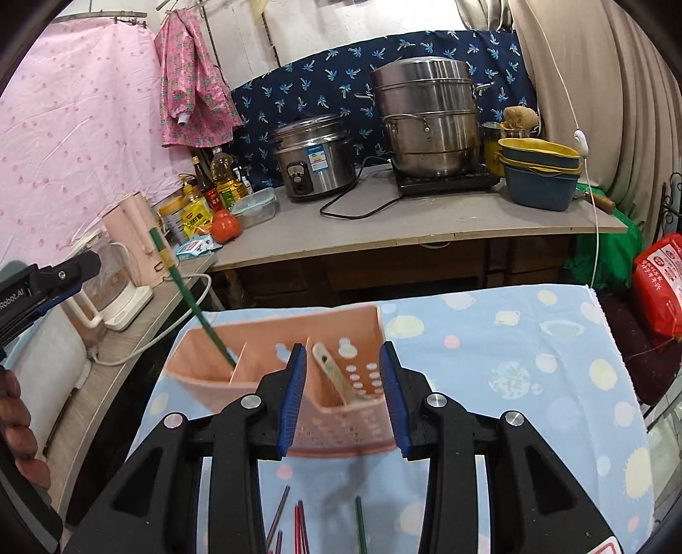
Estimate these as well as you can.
Which is nearer to the camera, would you say: the pale spoon at (330, 371) or the back table at (426, 230)?

The pale spoon.

Give the depth of the pink perforated utensil basket at (341, 420) relative to the camera. Measure in centimetres.

~18.3 cm.

which one is more distant the point at (225, 104) or the point at (197, 429)

The point at (225, 104).

Depth estimate for the point at (297, 126), please. Measure in centimetres.

~66.8 cm.

Identify the one closer to the camera: the point at (243, 169) or the point at (484, 235).

The point at (484, 235).

Can you tell how far the point at (151, 304) is from the camera, in centimetres?

~49.3 cm.

how far away is the point at (383, 154) from the camera in this shot
Measure in centimetres.

~96.8 cm.

